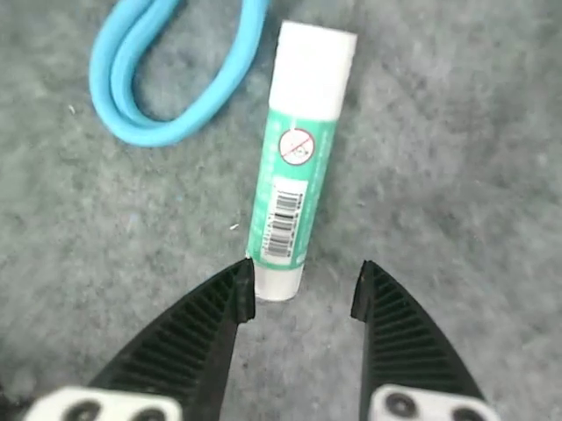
camera range to the green-and-white glue stick at (299, 149) (metres):
0.11
range to the strap at (167, 133) (metres):
0.12
camera depth of point (411, 39) (metres):
0.12
point (175, 263) depth value (metres):
0.15
distance from camera to point (250, 108) (metres):
0.12
farther one between point (497, 245) and point (215, 66):
point (497, 245)
